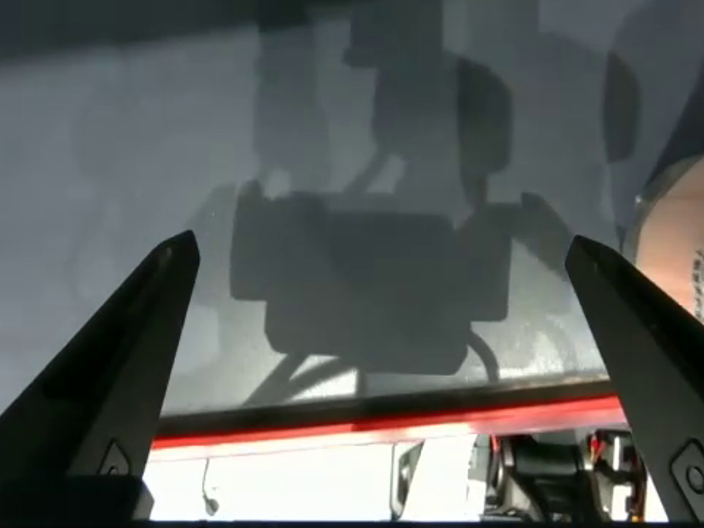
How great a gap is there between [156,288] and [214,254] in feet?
0.219

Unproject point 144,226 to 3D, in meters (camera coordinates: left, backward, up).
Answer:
(0.074, -0.171, 0.013)

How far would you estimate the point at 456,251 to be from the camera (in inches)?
6.52

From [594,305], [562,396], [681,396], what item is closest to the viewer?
[681,396]

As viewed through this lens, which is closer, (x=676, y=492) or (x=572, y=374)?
(x=676, y=492)

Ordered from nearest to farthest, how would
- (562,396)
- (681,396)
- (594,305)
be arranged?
(681,396), (594,305), (562,396)

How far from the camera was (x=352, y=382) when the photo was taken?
0.557 ft

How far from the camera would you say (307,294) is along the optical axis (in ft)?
0.555

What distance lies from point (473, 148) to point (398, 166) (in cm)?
2.5

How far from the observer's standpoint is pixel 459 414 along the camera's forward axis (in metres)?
0.166

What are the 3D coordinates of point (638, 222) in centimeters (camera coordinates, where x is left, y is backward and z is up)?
(-9.2, -15.7, 1.3)

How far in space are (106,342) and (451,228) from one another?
113mm

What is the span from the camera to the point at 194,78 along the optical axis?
0.551 ft

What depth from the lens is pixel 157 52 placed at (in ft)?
0.552

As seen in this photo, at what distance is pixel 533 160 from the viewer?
0.533 ft

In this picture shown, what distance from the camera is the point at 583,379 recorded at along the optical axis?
0.165m

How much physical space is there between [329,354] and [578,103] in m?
0.118

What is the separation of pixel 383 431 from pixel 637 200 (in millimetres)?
114

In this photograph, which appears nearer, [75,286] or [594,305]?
[594,305]

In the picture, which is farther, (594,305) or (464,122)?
(464,122)

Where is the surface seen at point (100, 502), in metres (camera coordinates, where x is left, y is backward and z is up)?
(0.032, -0.061, -0.030)

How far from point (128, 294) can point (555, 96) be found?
14.2cm

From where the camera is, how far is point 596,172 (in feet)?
0.529
